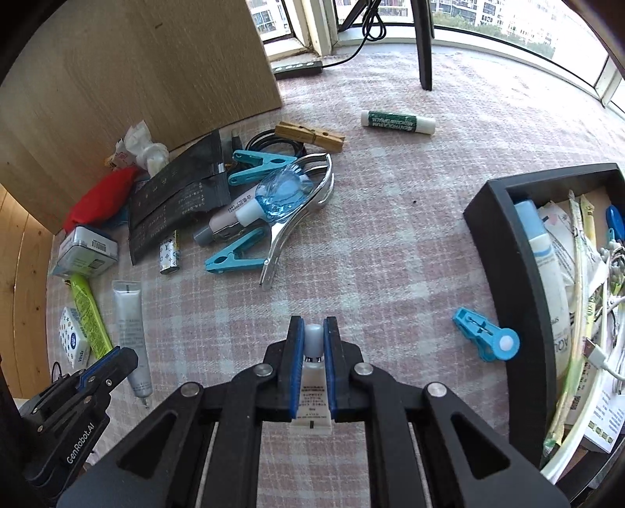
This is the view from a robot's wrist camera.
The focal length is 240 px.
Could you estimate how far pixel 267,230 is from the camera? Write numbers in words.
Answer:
Two hundred twenty-seven millimetres.
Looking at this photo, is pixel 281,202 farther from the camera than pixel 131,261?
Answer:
No.
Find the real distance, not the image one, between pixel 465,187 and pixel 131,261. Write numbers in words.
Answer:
Four hundred fourteen millimetres.
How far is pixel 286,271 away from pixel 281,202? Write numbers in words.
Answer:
Sixty-two millimetres.
